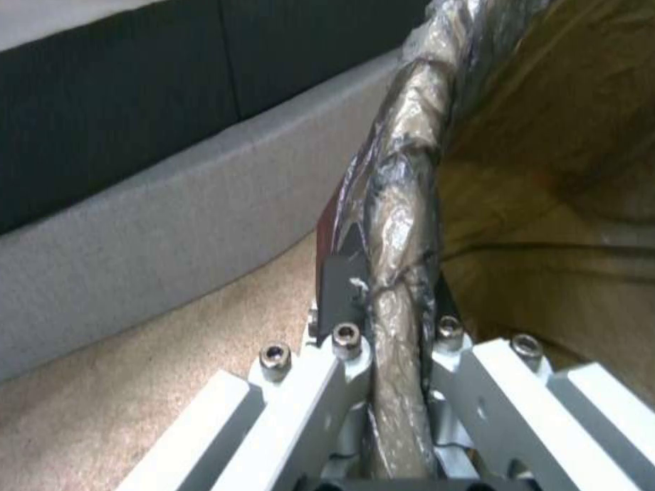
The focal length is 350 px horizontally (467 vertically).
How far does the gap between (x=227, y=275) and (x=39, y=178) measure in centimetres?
25.8

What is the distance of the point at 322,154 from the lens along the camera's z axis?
0.57 m

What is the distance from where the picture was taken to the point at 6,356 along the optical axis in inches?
17.23

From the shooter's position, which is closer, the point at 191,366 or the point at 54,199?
the point at 54,199

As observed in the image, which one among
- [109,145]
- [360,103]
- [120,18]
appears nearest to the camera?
[120,18]

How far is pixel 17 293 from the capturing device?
398 millimetres

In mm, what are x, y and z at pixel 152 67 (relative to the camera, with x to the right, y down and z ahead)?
(-192, -146, 377)

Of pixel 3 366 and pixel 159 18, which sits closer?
pixel 159 18

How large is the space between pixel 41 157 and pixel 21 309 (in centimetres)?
16.4

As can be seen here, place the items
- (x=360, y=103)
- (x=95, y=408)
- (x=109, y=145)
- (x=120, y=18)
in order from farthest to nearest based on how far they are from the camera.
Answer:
(x=360, y=103) > (x=95, y=408) > (x=109, y=145) > (x=120, y=18)

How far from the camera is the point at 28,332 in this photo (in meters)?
0.43

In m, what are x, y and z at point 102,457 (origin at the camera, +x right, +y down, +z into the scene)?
(-0.269, 0.190, 0.405)

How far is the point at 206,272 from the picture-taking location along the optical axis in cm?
53.0

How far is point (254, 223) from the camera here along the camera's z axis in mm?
537

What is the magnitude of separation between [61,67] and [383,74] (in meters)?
0.46

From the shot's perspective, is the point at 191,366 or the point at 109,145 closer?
the point at 109,145

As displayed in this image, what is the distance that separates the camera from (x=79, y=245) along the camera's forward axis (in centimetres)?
40.8

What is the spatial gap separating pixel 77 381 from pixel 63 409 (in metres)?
0.03

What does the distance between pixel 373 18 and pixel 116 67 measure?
386 mm

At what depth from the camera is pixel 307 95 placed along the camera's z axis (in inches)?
21.04

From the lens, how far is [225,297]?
1.806ft

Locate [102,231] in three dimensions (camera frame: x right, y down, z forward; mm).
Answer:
(-271, -12, 415)

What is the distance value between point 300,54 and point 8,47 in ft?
1.06
